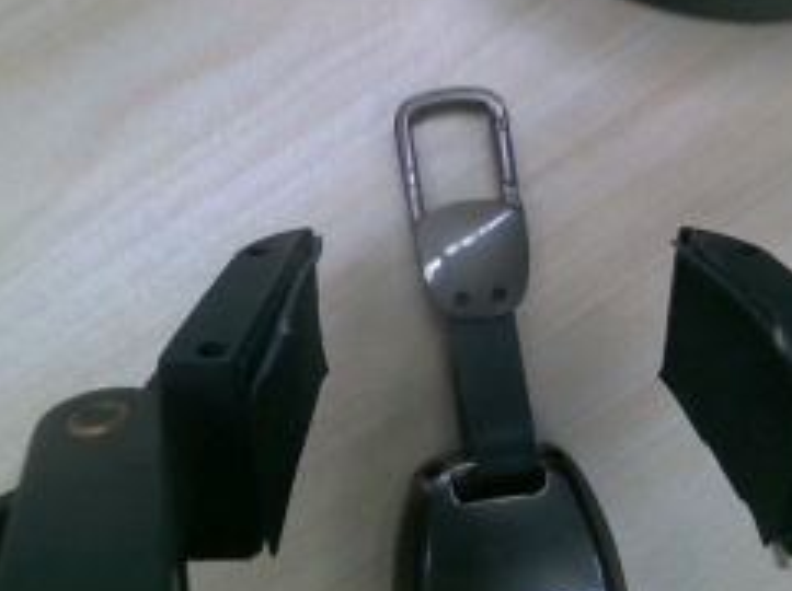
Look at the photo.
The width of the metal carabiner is 2.1 centimetres.
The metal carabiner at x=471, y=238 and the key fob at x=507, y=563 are 5.4 centimetres apart.
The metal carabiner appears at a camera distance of 12.8 centimetres.
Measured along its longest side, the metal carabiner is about 4.3 centimetres.
